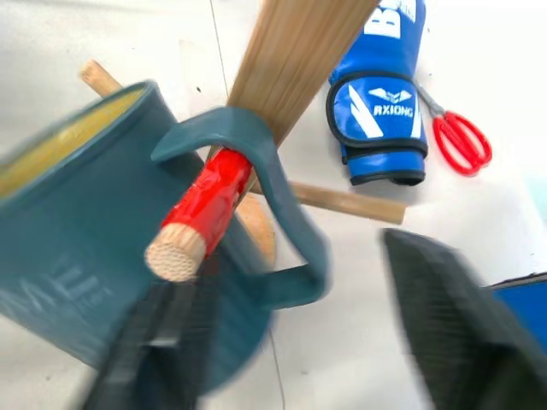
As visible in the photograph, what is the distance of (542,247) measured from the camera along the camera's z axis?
0.370m

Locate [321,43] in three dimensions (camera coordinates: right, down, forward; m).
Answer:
(0.013, -0.040, 0.084)

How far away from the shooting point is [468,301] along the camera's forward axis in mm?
65

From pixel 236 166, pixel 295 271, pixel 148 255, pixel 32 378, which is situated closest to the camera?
pixel 148 255

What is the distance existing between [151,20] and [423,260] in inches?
13.17

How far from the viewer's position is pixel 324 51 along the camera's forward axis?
85 millimetres

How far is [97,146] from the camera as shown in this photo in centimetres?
8.1

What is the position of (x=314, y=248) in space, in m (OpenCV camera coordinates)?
(0.014, 0.013, 0.103)

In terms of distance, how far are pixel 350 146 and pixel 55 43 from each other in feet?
0.848

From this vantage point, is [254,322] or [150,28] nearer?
[254,322]

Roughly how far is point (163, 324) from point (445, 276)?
0.058 metres

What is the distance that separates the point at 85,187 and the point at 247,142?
4.1 centimetres

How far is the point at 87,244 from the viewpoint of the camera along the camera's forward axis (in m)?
0.083

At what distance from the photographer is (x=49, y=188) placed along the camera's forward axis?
77 millimetres

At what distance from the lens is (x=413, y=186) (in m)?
0.335

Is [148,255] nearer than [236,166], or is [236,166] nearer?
[148,255]

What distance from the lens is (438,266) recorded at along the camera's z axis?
74 millimetres
